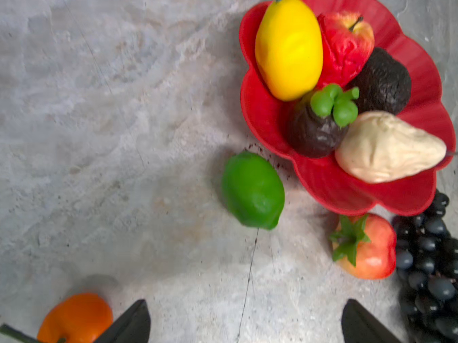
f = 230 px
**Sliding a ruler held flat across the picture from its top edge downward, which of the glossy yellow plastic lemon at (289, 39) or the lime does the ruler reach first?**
The glossy yellow plastic lemon.

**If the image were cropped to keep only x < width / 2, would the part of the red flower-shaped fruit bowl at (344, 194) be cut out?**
Yes.

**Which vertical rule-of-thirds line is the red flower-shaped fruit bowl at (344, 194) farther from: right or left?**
Left.

